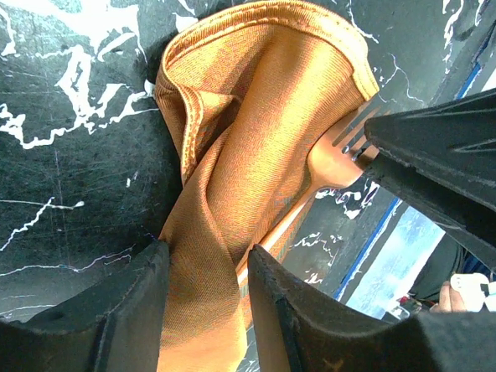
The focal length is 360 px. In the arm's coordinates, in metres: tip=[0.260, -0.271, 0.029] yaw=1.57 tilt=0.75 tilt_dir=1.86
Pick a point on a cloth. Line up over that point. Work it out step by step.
Cloth: at (264, 77)
Going straight down, the gripper lands at: (206, 247)
Error right in the image ≈ 0.021 m
Error up in the image ≈ 0.067 m
Image right, in the arm's axes = (cos(yaw), sin(yaw)) = (cos(1.57), sin(1.57)) = (0.001, 1.000)
Image up, in the arm's axes = (-sin(yaw), cos(yaw)) = (-1.000, 0.001)
Move = error right · image right + error up · image up = 0.021 · (0.001, 1.000) + 0.067 · (-1.000, 0.001) = (-0.067, 0.021) m
Goal = tip + move = (0.260, -0.271) + (-0.067, 0.021) = (0.193, -0.250) m
Length of the move = √((-0.067)² + 0.021²) = 0.070 m
Lined up to begin with (within 0.02 m)? 0.070 ≥ 0.02, so no
